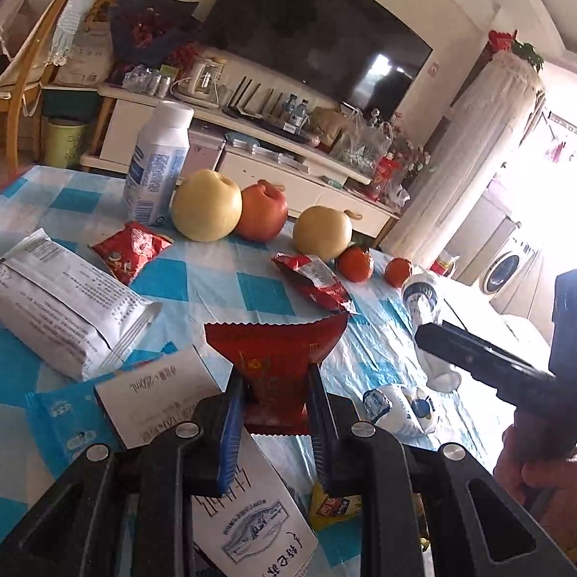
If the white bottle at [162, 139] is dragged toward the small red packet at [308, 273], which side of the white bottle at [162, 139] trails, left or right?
Left
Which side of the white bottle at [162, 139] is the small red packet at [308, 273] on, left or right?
Right
